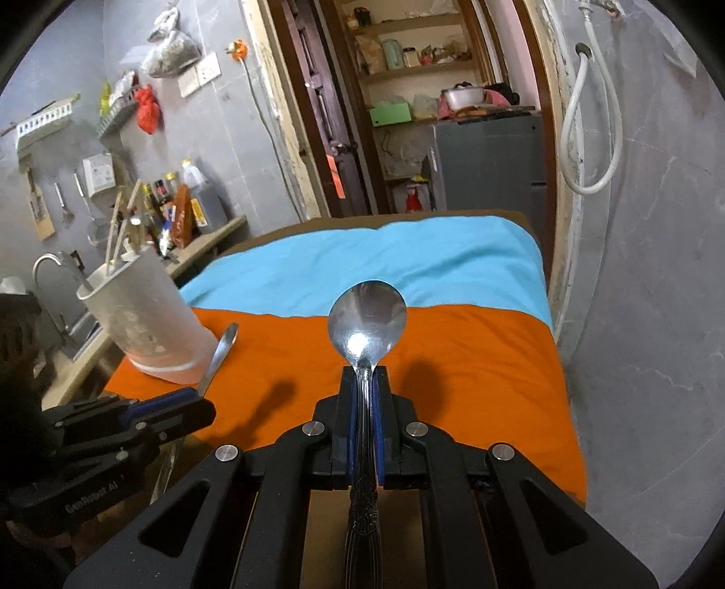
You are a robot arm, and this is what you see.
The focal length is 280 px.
Depth-wise, which is further back, pixel (146, 371) or pixel (215, 264)?
Pixel (215, 264)
What's the camera's distance to pixel (563, 157)?
38 cm
Quick one: pixel (509, 204) or pixel (518, 215), which is farther out from the camera?
Pixel (509, 204)
How far is pixel (215, 264) away from pixel (339, 276)?
25 cm
I'd like to know which is nearer the camera: pixel (174, 301) or pixel (339, 276).
Pixel (174, 301)
